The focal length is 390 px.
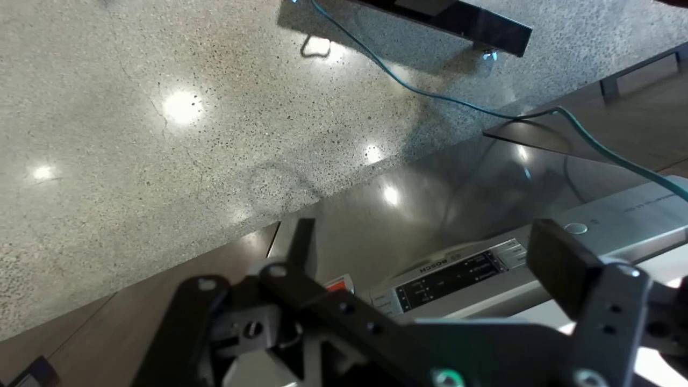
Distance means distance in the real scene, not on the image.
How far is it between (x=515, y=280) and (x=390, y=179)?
65.0 cm

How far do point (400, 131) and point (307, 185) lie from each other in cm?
31.2

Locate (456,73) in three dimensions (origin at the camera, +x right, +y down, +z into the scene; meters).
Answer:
(0.309, -0.337, 1.101)

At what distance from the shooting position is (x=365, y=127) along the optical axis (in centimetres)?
113.3

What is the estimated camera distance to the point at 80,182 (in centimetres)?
116.5

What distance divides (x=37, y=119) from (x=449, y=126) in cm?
117.3

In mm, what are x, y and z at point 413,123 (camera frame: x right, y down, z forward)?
(193, -203, 1129)

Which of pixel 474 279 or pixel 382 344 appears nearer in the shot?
pixel 382 344

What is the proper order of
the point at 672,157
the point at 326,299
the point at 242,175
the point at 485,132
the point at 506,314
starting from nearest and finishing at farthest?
the point at 326,299 < the point at 506,314 < the point at 672,157 < the point at 485,132 < the point at 242,175

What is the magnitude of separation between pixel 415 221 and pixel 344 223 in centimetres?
20.6

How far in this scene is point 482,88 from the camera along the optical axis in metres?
1.111

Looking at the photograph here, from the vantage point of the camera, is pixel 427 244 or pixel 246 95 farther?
pixel 246 95

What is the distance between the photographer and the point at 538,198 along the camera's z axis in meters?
0.558

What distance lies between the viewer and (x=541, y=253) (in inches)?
5.88

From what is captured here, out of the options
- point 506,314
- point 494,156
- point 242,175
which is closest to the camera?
point 506,314

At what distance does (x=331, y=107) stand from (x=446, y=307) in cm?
82.4

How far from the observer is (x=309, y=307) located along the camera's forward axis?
0.302 feet

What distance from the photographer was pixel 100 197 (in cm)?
117.6

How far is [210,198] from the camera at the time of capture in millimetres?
1181

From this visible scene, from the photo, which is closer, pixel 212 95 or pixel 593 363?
pixel 593 363

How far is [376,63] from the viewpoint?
1.097m

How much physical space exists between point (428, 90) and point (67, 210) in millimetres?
1122

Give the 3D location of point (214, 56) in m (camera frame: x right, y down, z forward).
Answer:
(-0.364, -0.385, 1.097)
